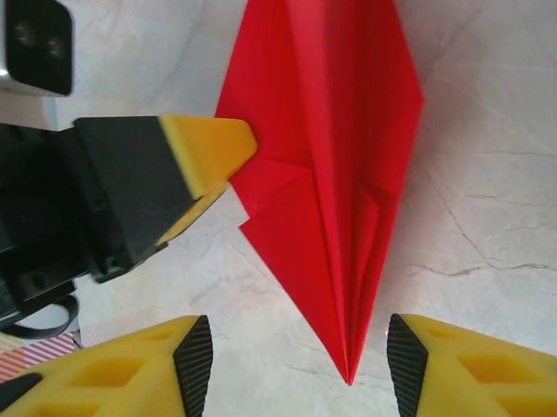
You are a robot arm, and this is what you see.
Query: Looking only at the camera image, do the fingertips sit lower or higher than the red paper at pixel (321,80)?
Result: Lower.
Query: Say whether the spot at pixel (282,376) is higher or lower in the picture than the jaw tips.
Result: Lower.
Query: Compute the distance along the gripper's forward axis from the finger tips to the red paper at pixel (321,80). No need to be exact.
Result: 7 cm.
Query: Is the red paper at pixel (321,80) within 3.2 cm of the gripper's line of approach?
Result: No.
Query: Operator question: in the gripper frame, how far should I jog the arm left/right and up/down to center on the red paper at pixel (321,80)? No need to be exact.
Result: Right by 1 cm, up by 5 cm.
